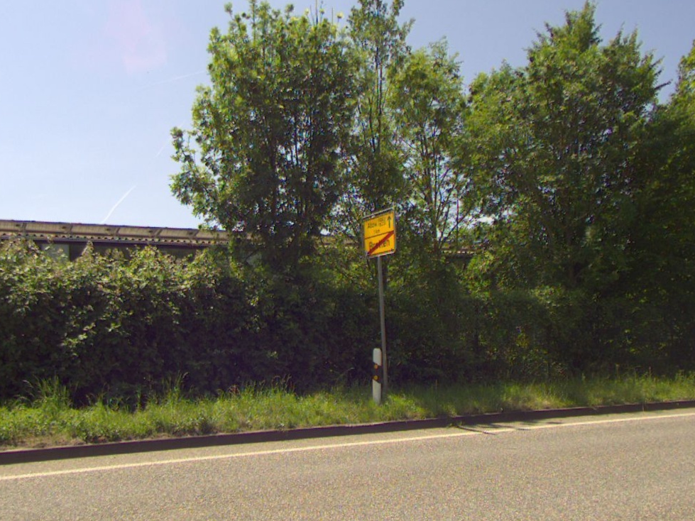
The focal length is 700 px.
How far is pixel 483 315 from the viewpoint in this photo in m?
16.7

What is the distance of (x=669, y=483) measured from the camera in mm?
6934

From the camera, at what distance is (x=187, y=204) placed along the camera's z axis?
13684 millimetres

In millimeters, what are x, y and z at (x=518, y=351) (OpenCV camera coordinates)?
(4068, 2163, 17970)

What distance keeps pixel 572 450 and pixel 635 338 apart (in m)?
13.8

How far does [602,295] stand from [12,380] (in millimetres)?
16959

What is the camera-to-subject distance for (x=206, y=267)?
12243 mm

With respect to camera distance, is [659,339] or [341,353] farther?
[659,339]

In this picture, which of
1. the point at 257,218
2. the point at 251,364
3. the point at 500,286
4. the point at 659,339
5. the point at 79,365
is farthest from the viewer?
the point at 659,339

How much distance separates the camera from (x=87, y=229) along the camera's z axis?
83.1 ft

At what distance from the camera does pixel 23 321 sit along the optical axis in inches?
376

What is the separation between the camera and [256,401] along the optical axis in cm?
983

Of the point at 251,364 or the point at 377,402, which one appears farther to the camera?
the point at 251,364

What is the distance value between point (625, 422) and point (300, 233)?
307 inches

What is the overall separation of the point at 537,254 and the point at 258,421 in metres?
14.0

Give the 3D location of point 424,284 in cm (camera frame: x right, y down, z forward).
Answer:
(161, 52, 1575)

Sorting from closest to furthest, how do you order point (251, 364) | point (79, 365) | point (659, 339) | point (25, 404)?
point (25, 404), point (79, 365), point (251, 364), point (659, 339)

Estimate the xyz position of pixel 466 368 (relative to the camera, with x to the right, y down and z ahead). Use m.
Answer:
(2.54, 2.28, 15.98)

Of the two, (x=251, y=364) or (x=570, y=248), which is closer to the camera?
(x=251, y=364)

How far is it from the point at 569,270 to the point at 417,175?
7.43 metres

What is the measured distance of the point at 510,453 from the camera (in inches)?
319

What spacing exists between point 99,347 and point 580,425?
7126 mm

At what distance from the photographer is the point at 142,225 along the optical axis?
84.3 feet
